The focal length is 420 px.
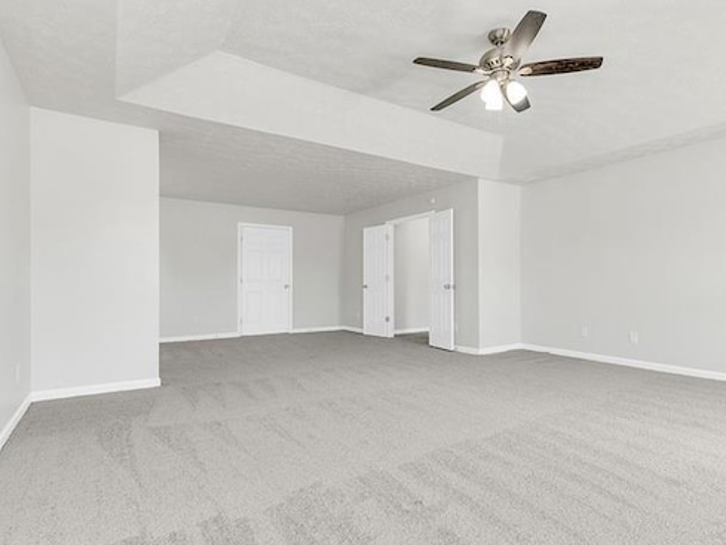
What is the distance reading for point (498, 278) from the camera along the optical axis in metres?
6.09

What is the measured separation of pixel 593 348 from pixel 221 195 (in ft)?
20.1

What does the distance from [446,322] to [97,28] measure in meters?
5.13

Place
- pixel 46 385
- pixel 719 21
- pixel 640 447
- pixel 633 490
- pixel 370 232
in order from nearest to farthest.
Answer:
pixel 633 490
pixel 640 447
pixel 719 21
pixel 46 385
pixel 370 232

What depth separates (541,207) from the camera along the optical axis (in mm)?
6122

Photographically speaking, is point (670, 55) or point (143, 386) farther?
point (143, 386)

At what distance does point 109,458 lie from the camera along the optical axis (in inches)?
99.2

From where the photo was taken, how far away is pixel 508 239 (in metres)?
6.24

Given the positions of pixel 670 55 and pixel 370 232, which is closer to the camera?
pixel 670 55

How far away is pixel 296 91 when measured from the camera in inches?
159

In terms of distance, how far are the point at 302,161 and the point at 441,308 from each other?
2984 mm

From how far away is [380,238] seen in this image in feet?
25.5

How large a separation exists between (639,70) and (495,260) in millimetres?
2971

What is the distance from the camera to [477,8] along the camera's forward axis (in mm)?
2875

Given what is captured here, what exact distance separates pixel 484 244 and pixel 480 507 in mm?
4520

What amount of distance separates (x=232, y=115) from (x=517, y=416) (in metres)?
3.56

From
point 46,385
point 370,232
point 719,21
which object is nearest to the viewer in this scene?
point 719,21

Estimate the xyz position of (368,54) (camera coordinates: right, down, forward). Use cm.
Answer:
(6, -176, 350)

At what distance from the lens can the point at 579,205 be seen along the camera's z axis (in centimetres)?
564

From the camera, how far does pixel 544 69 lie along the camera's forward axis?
2864mm

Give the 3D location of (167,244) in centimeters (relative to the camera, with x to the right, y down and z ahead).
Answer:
(-335, -47, 756)

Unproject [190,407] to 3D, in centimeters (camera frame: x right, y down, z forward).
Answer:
(-139, 111, 352)

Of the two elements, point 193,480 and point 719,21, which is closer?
point 193,480
